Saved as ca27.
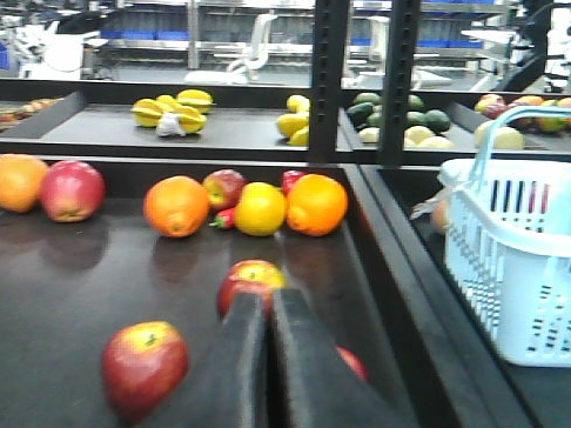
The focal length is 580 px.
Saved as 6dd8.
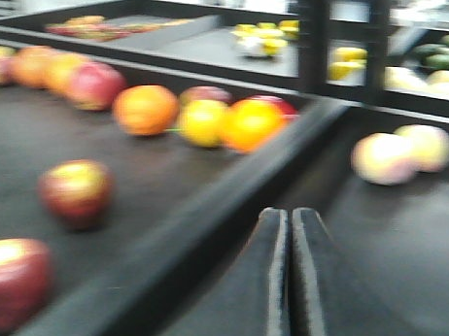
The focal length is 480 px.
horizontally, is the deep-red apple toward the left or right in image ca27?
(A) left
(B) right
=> (A) left
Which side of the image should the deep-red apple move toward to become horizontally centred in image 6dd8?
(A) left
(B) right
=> (B) right
